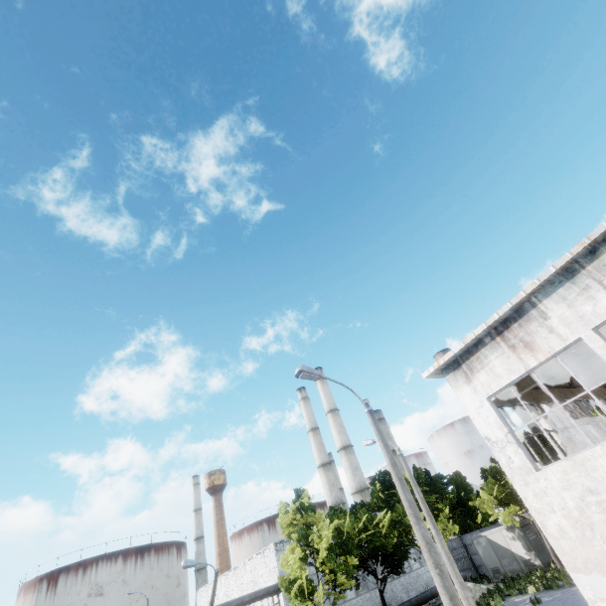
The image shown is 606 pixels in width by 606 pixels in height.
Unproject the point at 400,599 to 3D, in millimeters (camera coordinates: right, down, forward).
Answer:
(8591, 25943, 27112)

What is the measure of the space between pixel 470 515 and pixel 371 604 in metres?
17.4

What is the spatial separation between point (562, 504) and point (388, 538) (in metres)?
16.3

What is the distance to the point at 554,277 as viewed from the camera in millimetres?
10339

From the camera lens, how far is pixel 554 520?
952 cm

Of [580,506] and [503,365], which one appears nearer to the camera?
[580,506]

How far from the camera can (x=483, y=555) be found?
28.7 metres

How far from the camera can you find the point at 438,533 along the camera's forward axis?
1485 centimetres

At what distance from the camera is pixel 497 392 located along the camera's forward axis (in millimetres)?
11579

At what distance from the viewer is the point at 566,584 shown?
19535 millimetres

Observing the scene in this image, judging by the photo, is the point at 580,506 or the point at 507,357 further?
the point at 507,357

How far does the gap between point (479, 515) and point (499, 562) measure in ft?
30.9

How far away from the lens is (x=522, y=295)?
35.3 ft

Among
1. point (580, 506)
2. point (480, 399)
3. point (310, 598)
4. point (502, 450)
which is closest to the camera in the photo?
point (580, 506)

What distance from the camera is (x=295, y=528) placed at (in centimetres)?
2282

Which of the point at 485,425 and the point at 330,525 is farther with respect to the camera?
the point at 330,525

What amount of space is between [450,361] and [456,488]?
37031 millimetres

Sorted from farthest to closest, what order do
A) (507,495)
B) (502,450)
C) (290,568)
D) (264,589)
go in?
(507,495)
(264,589)
(290,568)
(502,450)

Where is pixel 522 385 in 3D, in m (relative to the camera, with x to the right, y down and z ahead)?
(9.37, 3.57, 13.33)

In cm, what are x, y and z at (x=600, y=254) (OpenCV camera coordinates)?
(896, -142, 942)

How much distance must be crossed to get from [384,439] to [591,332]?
701cm

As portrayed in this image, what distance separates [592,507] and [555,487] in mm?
902

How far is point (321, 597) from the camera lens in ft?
62.4
